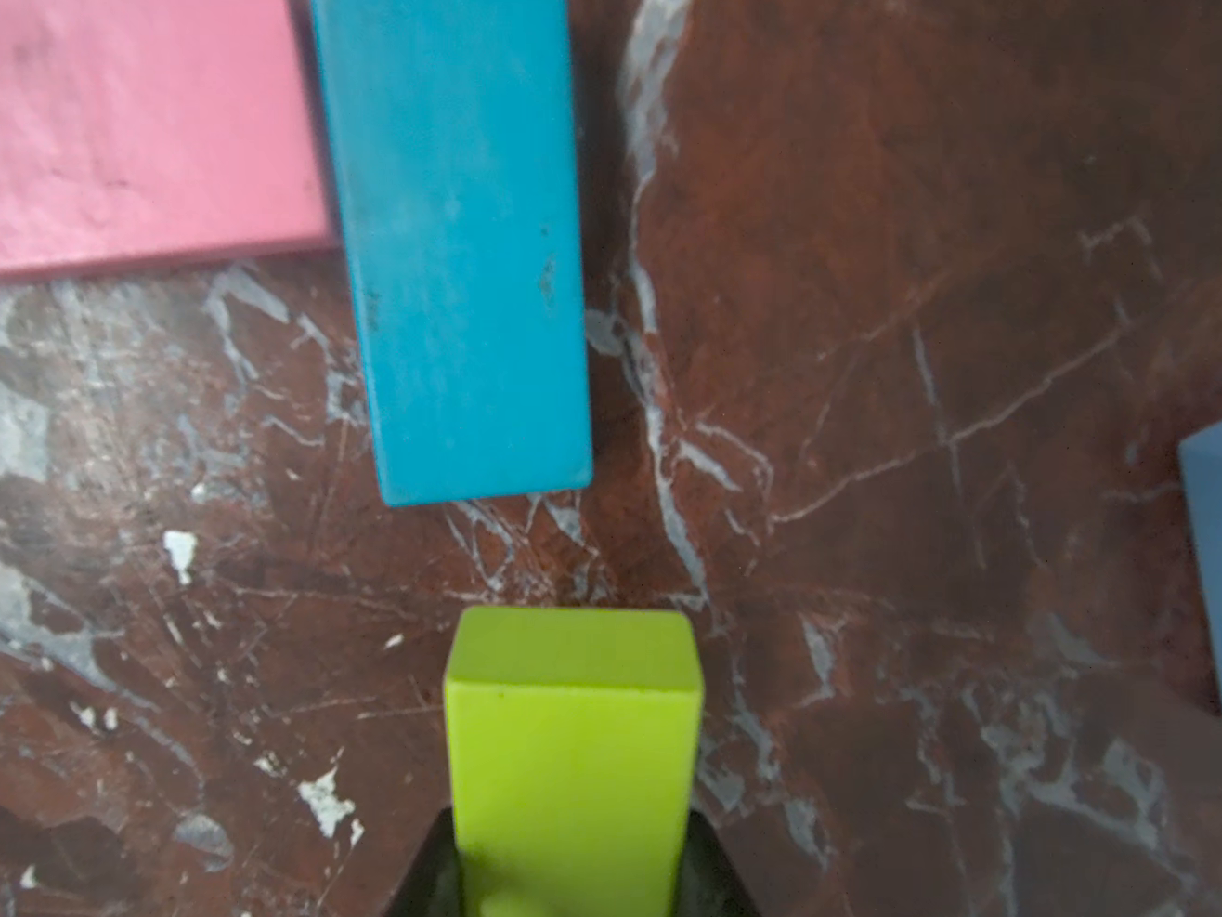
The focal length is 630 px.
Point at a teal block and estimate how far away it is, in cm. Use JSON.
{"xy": [457, 227], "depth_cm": 7.8}
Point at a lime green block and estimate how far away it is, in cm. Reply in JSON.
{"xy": [568, 783], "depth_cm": 7.7}
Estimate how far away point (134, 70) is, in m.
0.071
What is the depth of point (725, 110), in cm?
9.1
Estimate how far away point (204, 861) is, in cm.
11.5
